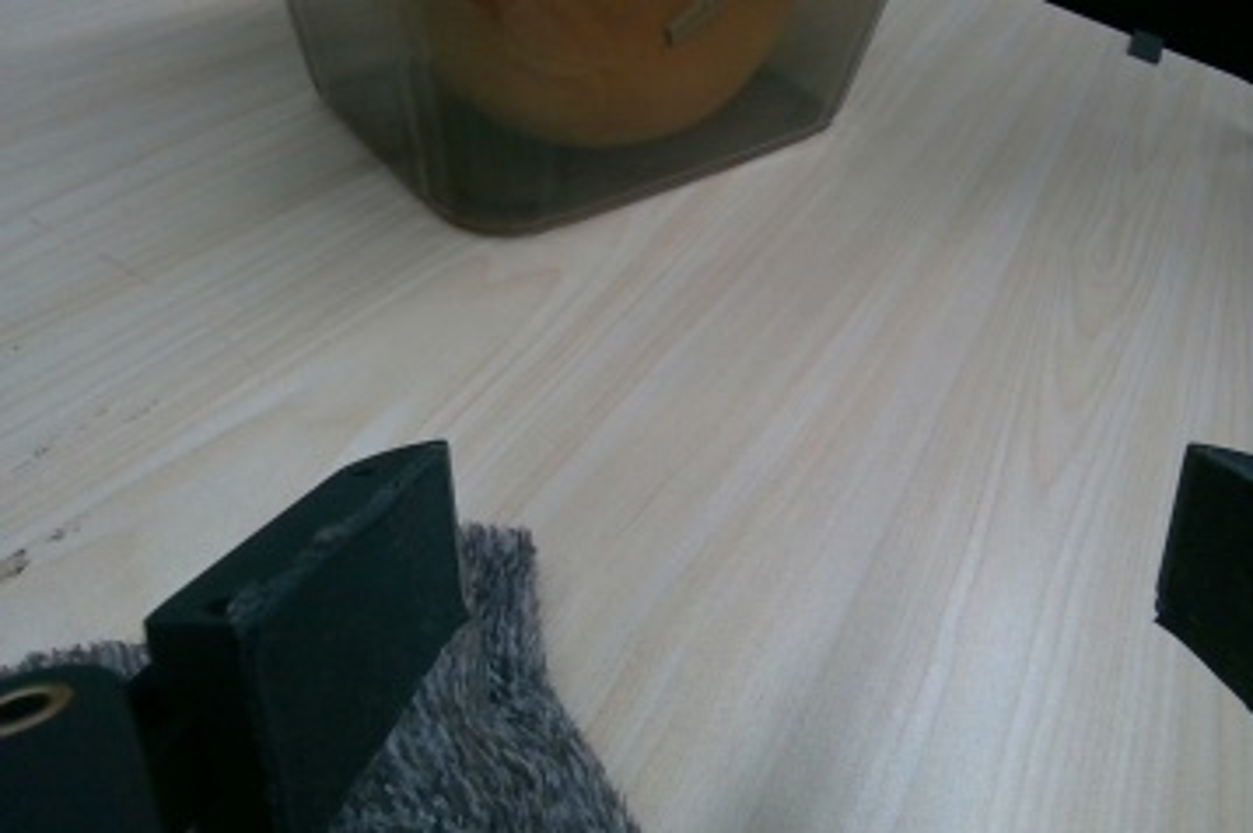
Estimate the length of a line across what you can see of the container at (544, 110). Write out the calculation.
Physical size ≈ 19.4 cm
Opposite edges: (341, 117), (831, 117)
Size in the image = 831 − 341 = 490 px
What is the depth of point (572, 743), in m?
0.146
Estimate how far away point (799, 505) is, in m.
0.207
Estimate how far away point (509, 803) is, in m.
0.138
